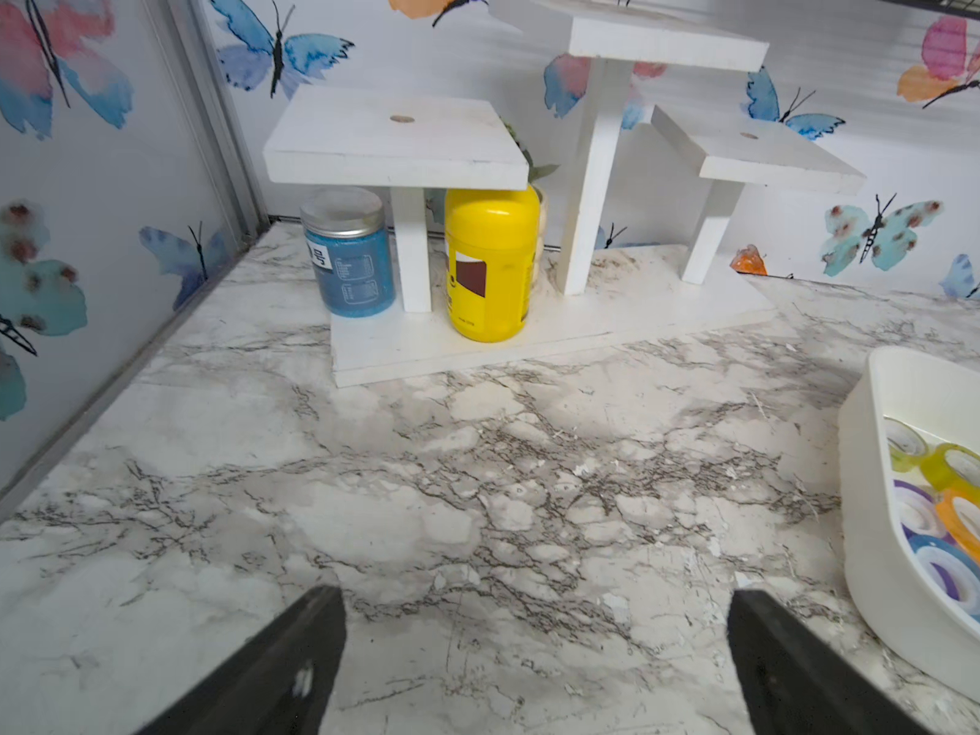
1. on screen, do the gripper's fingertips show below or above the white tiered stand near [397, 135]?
In the photo, the gripper's fingertips are below the white tiered stand near [397, 135].
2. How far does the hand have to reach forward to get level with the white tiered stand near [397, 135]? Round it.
Something like 24 cm.
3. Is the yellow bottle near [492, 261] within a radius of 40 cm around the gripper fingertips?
yes
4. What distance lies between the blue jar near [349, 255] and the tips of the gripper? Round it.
That's about 30 cm.
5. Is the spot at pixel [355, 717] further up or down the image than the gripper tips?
In the image, the spot at pixel [355, 717] appears further down.
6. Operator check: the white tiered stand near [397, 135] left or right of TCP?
Confirmed: left.
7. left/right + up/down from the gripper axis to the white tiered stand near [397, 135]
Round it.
You'd move 9 cm to the left and 10 cm up.
